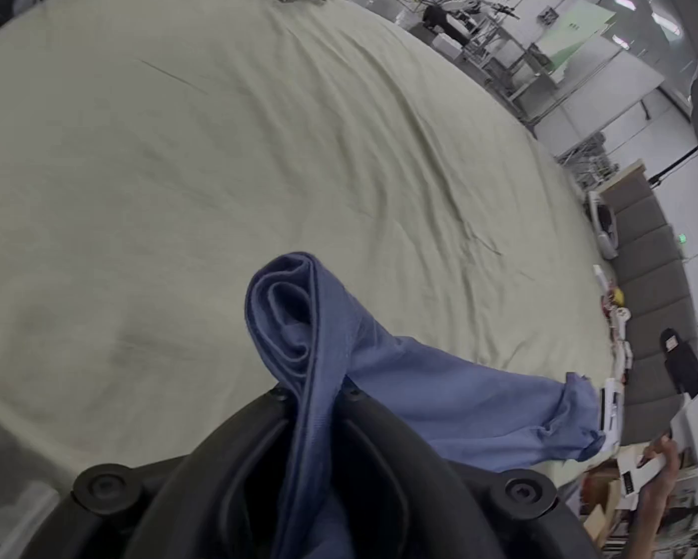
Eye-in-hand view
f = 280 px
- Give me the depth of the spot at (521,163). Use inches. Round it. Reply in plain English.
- Estimated at 26 in.
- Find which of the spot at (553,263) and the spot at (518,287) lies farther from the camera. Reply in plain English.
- The spot at (553,263) is more distant.
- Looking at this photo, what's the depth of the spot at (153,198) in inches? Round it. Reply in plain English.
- Its depth is about 8 in.
